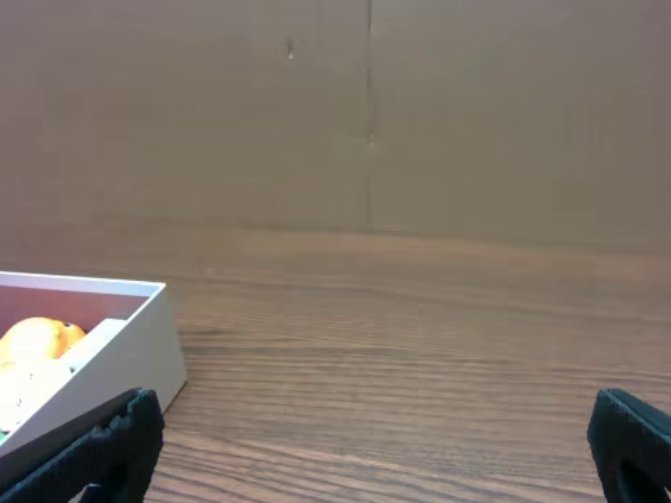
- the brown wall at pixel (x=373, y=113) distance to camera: 568 mm.
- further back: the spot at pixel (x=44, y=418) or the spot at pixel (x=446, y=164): The spot at pixel (x=446, y=164).
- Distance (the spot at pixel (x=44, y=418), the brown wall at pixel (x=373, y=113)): 460 mm.
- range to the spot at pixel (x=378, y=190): 607 mm.
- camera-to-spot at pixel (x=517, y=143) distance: 545 mm.
